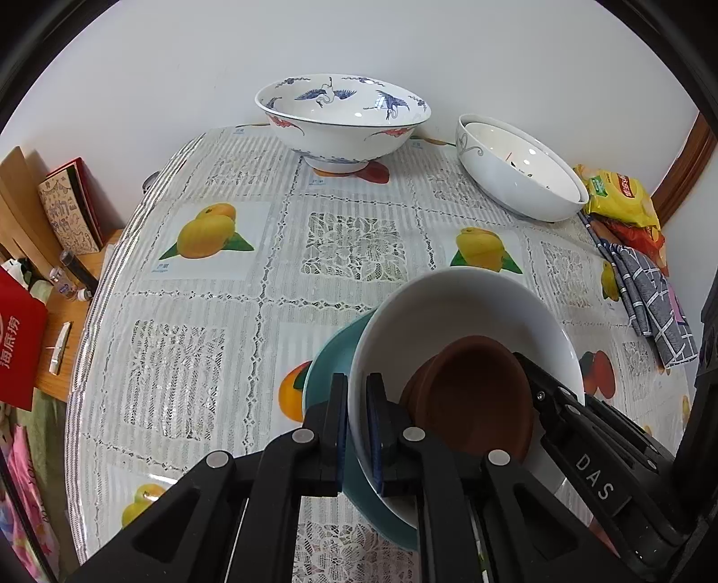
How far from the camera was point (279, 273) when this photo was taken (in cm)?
19.8

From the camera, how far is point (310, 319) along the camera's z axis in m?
0.183

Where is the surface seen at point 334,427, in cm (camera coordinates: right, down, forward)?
(-0.7, 3.7, 8.2)

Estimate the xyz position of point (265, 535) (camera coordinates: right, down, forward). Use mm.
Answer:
(-18, 46, 40)

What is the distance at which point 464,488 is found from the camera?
0.063 metres

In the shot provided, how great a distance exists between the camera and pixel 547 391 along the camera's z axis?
0.108 meters

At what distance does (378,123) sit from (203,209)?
0.751ft

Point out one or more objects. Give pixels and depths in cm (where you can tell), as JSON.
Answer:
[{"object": "teal plate", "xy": [332, 359], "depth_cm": 13.2}, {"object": "white bowl", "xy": [462, 314], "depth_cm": 13.9}, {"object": "crane-patterned bowl", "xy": [341, 121]}]

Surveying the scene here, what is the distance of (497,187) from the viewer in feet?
0.809

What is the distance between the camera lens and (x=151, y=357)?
0.154 meters

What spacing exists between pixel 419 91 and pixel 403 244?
0.843ft

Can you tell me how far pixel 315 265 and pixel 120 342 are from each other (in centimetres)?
16.9

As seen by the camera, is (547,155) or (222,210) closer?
(222,210)

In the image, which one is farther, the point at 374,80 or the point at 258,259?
the point at 374,80

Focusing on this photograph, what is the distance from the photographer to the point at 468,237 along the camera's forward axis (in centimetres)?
23.3

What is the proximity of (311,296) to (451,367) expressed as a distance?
110mm

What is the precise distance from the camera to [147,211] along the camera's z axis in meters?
0.217
